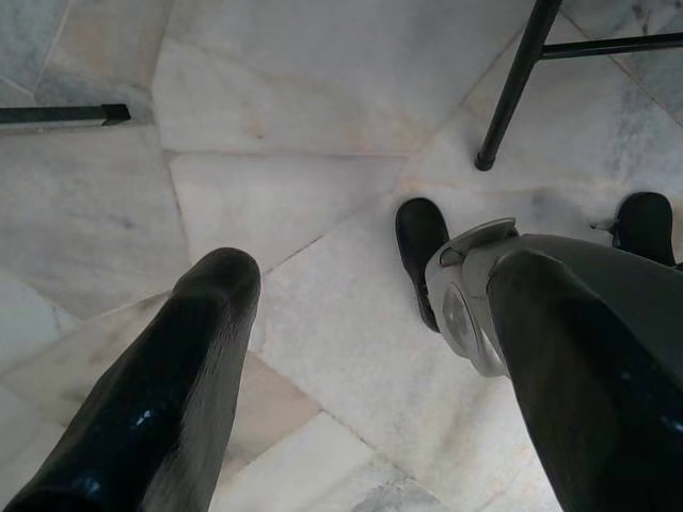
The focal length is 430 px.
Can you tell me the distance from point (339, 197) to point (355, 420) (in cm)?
32.7

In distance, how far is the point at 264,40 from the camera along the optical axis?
1.884 ft

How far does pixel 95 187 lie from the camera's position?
60.6 centimetres

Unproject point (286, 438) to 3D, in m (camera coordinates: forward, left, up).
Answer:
(0.646, 0.089, -0.271)

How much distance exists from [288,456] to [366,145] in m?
0.471

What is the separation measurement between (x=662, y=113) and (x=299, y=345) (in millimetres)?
584

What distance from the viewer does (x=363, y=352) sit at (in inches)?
24.57

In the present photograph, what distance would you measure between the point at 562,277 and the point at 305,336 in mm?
560

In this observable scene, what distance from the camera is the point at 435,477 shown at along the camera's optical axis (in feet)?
2.125

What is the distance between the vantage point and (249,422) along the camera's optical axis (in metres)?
0.644

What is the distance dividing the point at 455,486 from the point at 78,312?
0.621 metres

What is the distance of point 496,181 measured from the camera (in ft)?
1.939

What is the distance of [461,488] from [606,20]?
2.236 ft

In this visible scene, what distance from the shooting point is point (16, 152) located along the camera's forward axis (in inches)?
23.68

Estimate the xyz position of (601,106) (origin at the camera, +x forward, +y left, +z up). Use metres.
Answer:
(0.571, -0.340, 0.203)

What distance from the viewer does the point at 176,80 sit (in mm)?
584

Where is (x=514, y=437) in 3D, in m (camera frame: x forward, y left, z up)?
(0.632, -0.248, -0.264)

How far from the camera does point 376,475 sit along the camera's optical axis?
0.651 metres
